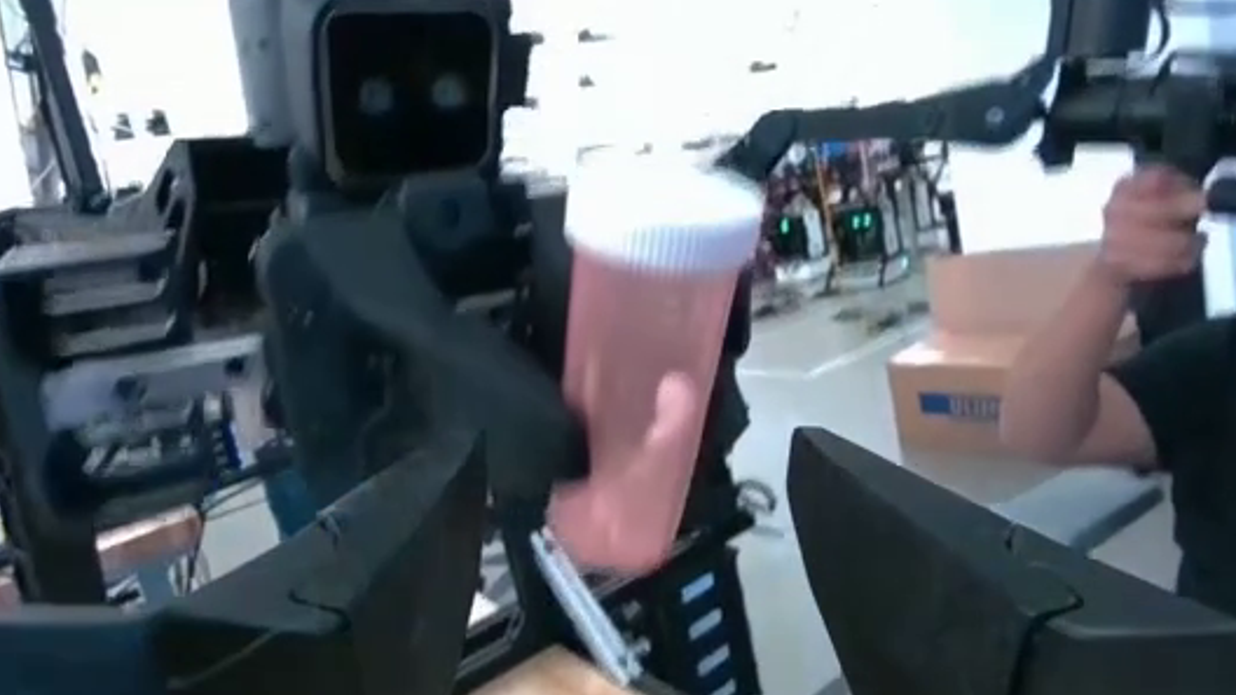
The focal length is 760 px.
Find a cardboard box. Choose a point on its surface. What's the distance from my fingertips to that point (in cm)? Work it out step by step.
Where the fingertips would meet: at (653, 464), depth ≈ 11.0 cm
Cardboard box: at (996, 291), depth ≈ 339.3 cm
Ahead = object depth - fingertip depth = 339.3 - 11.0 = 328.3 cm
Right of the fingertips ≈ 184.7 cm
Down from the fingertips ≈ -20.0 cm
Distance = √(ahead² + right² + down²) = √(328.3² + 184.7² + (-20.0)²) = 377.2 cm
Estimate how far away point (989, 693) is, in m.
0.065
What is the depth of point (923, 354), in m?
3.371
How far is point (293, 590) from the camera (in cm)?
6.1
